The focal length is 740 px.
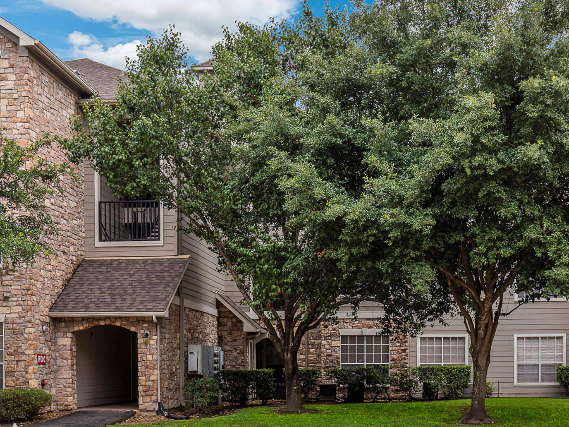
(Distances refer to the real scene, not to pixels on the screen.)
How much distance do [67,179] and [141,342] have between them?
16.5ft

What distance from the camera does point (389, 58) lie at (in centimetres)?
1597

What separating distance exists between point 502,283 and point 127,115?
10081 mm

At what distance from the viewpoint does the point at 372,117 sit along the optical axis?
1595 centimetres

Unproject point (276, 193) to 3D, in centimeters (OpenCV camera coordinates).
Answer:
(-18, -46, 1686)

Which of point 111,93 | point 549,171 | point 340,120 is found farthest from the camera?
point 111,93

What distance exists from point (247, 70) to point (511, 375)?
14.9 m

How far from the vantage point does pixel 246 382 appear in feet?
75.8

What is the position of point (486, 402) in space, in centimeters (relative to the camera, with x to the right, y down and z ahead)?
(614, 574, 2206)

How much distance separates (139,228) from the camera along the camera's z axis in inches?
862

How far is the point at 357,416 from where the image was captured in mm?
18109

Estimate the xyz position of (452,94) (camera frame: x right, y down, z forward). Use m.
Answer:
(3.38, -2.40, 14.90)

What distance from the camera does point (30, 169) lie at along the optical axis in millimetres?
16441

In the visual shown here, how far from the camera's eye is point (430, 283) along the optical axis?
1613 centimetres

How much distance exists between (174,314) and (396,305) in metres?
6.19

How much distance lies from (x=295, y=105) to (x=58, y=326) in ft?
28.0

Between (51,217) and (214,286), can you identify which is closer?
(51,217)

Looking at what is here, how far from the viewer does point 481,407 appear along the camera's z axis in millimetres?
16267

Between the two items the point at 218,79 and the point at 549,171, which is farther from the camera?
the point at 218,79

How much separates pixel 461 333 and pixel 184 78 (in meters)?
13.5

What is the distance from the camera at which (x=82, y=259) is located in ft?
70.5

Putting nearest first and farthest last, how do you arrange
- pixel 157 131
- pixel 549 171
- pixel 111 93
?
pixel 549 171, pixel 157 131, pixel 111 93

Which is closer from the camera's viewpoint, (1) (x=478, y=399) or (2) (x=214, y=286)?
(1) (x=478, y=399)
